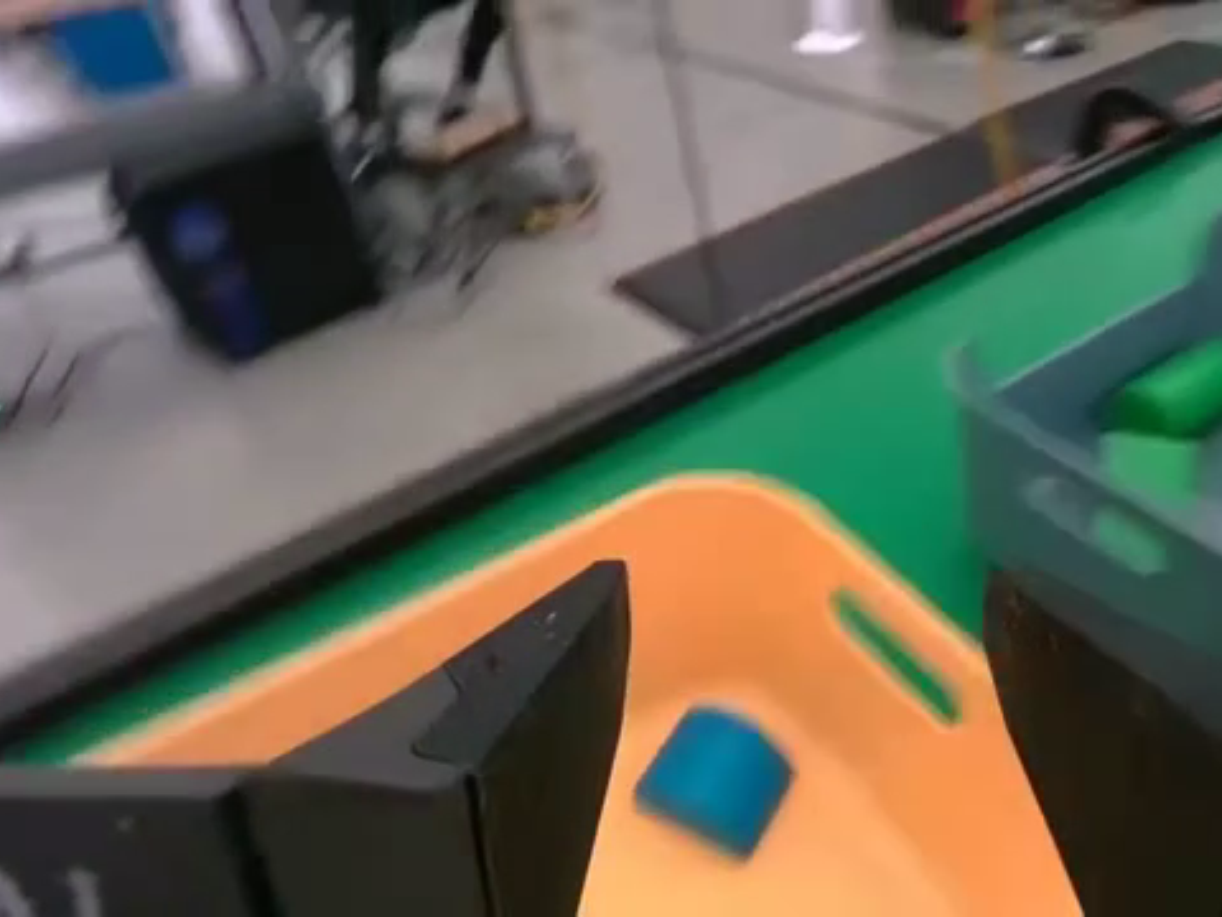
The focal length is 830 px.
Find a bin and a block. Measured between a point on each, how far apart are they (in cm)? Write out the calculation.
Bin: pixel (770, 587), depth ≈ 24.7 cm
Block: pixel (711, 762), depth ≈ 24.1 cm
Offset across the image ≈ 5.4 cm
Depth offset = 24.7 - 24.1 = 0.6 cm
Total distance = sqrt(offset across the image^2 + depth offset^2) = sqrt(5.4^2 + 0.6^2) = 5.4 cm
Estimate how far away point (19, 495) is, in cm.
181.2
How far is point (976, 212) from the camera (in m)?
0.511
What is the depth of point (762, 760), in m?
0.245
